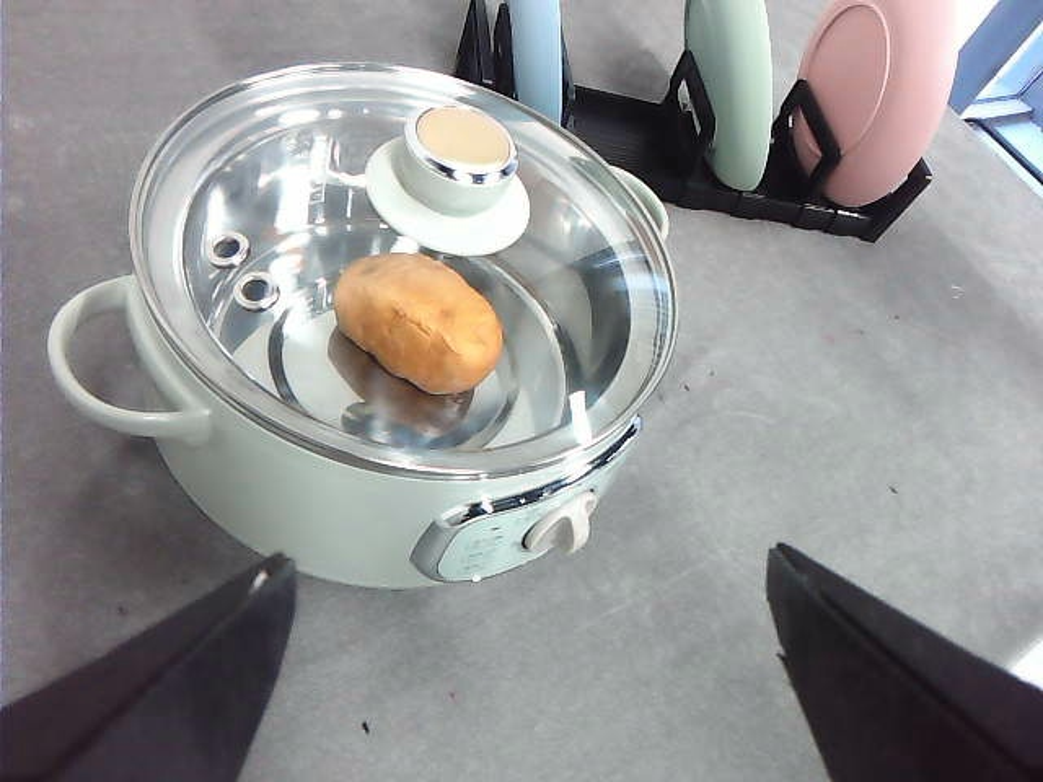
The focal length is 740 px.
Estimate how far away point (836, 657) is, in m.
0.102
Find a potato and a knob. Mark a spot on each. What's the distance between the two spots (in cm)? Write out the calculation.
Potato: at (403, 305), depth: about 36.5 cm
Knob: at (563, 530), depth: about 32.7 cm
Difference across the image: about 13.0 cm
Depth difference = 36.5 - 32.7 = 3.8 cm
Straight-line distance = sqrt(difference across the image^2 + depth difference^2) = sqrt(13.0^2 + 3.8^2) = 13.5 cm
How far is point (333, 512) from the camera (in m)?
0.297
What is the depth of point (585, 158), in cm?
41.0
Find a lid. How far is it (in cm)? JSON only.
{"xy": [251, 207], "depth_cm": 37.0}
